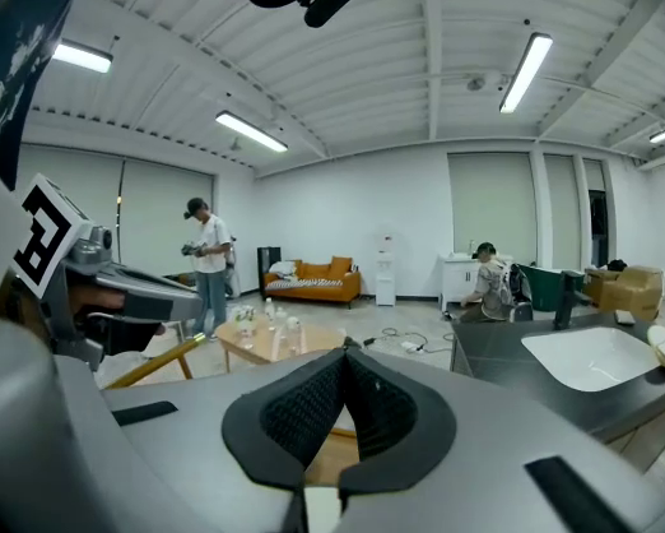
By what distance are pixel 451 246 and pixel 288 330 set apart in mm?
2686

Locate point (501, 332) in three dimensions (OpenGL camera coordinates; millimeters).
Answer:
(512, -209, -455)

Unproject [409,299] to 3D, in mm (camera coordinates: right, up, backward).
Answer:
(1257, -543, -3006)

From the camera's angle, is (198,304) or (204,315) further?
(204,315)

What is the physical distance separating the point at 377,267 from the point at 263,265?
84.13 inches

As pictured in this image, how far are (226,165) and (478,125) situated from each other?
14.781 ft

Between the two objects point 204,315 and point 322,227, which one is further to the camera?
point 322,227

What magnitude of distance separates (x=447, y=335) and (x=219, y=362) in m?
2.27

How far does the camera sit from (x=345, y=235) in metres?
3.34

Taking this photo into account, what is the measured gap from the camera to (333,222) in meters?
3.41

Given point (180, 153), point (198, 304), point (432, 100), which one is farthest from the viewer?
point (180, 153)

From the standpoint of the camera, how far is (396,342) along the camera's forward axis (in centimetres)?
181.7

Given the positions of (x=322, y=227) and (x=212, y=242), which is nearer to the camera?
(x=212, y=242)

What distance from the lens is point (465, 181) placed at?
2467 mm

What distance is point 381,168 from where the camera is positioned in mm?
2927

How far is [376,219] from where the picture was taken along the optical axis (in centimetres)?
307.7

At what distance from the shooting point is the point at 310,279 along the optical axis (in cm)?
333.0

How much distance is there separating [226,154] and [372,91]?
2878mm

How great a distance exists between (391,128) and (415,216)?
1431 millimetres

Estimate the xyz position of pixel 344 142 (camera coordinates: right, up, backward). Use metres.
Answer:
(0.185, 2.138, -2.958)

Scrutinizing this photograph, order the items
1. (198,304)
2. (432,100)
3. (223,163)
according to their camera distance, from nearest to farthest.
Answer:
1. (198,304)
2. (432,100)
3. (223,163)

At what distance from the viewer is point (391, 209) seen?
2952 mm

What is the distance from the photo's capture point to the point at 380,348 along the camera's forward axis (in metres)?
1.74
